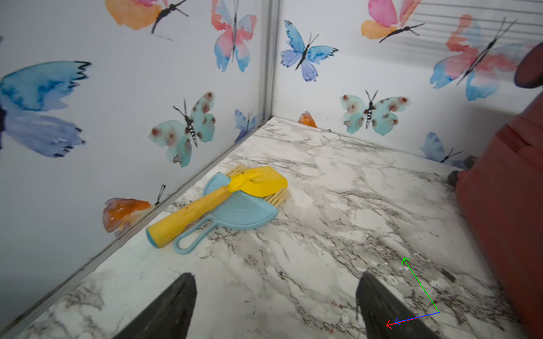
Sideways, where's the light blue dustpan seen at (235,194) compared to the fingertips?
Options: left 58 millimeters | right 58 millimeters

left 58 millimeters

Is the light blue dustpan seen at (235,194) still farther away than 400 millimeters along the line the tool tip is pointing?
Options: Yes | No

No

